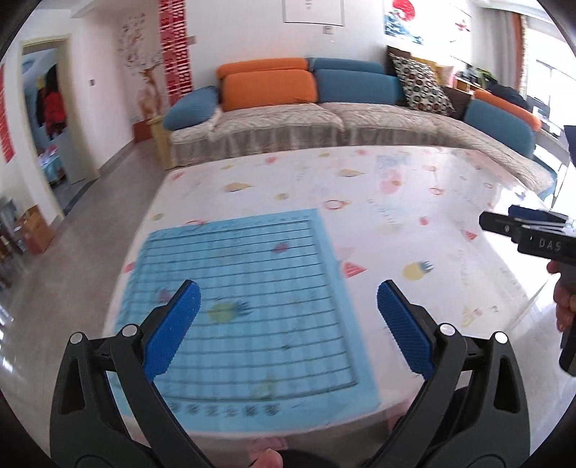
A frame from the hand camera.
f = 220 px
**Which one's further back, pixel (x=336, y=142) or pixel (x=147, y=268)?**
Pixel (x=336, y=142).

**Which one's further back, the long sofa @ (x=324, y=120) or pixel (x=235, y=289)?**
The long sofa @ (x=324, y=120).

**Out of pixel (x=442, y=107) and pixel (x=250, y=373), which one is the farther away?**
Pixel (x=442, y=107).

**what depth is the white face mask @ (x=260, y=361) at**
White face mask not visible.

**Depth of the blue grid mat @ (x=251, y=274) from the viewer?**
About 12.3 inches.

